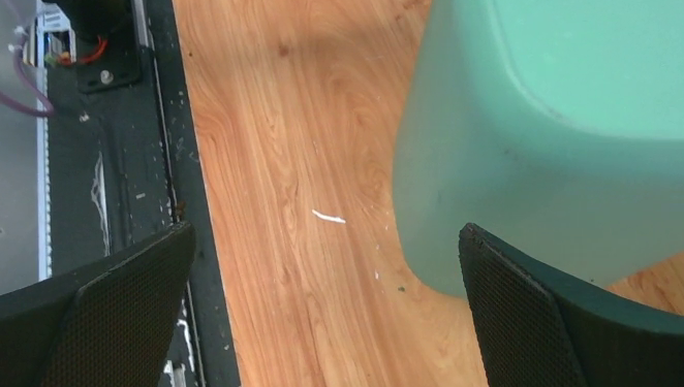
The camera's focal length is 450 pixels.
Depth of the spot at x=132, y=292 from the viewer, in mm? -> Estimated at 108 mm.
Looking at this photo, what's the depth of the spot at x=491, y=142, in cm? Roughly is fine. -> 20 cm, roughly.
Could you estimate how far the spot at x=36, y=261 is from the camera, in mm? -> About 420 mm from the camera.
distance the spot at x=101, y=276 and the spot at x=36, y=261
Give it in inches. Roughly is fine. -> The distance is about 16 in.
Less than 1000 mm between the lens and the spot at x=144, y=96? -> Yes
